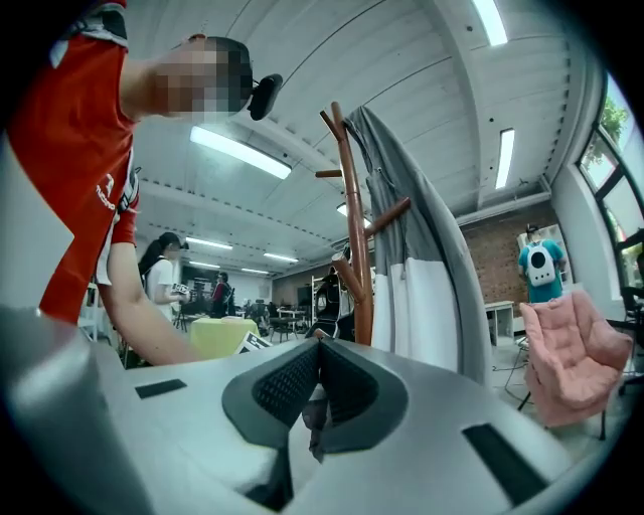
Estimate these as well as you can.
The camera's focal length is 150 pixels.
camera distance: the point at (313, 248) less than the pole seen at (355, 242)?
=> nope
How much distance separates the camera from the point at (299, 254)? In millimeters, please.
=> 4664 millimeters or so.
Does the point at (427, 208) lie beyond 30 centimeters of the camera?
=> nope
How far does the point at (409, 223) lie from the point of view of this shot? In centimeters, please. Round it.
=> Maybe 22 centimeters.
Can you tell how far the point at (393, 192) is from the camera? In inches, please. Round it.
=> The camera is 9 inches from the point at (393, 192).
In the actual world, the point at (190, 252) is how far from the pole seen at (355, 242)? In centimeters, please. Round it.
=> Looks like 544 centimeters.
